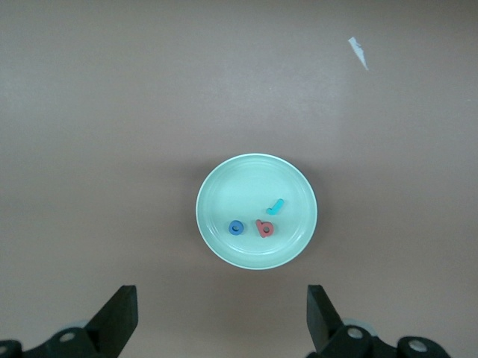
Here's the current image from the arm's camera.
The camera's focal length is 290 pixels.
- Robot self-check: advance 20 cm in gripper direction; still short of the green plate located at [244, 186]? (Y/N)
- Y
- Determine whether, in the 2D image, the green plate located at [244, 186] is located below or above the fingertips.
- The green plate located at [244, 186] appears above the fingertips in the 2D image.
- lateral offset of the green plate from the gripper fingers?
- Looks like 1.5 cm right.
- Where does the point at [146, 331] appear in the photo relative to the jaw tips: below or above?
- In the photo, the point at [146, 331] is below the jaw tips.
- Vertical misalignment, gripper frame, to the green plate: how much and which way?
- Offset is 2.7 cm up.
